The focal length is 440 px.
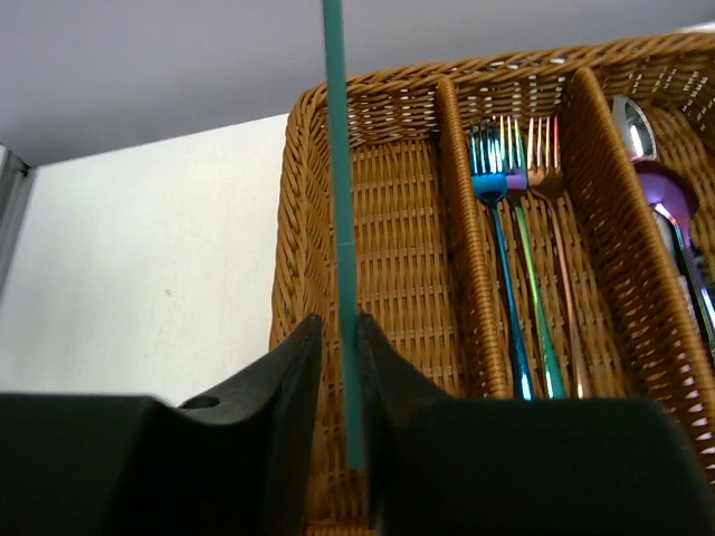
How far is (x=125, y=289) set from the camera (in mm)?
316

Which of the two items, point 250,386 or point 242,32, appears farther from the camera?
point 242,32

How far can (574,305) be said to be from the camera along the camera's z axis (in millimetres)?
255

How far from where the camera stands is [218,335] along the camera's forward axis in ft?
0.946

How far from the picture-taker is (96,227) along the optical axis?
34.8 cm

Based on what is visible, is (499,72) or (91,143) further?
(91,143)

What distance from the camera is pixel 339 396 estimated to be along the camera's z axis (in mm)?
249

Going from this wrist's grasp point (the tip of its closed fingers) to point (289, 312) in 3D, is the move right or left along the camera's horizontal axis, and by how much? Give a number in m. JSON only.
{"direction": "left", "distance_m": 0.028}

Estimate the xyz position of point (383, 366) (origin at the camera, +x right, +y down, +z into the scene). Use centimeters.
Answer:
(0.6, 2.0, 9.5)

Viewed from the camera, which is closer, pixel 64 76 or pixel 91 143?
pixel 64 76

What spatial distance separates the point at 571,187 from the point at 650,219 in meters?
0.077

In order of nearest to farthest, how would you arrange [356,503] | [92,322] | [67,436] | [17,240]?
[67,436] < [356,503] < [92,322] < [17,240]

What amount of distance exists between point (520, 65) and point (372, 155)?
114 millimetres

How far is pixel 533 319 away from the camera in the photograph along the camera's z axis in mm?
257

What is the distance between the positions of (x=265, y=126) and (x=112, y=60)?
137mm

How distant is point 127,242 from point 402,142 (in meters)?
0.224

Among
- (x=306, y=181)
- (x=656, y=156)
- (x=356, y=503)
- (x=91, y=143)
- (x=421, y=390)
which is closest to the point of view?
(x=421, y=390)

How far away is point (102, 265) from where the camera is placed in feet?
1.079

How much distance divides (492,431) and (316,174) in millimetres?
272

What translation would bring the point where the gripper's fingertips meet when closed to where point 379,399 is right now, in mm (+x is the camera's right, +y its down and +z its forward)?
(10, 5, -73)

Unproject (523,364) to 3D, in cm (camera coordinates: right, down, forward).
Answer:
(9.2, 5.0, 24.2)

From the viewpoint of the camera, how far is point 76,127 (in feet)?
1.345

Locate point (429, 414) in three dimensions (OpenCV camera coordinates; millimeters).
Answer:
(5, 11, 33)

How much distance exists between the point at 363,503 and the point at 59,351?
9.13 inches

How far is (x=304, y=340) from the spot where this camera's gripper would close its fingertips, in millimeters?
36

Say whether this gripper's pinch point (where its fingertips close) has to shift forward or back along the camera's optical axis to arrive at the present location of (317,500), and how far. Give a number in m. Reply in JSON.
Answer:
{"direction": "forward", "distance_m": 0.075}

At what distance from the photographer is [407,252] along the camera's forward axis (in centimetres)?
28.6
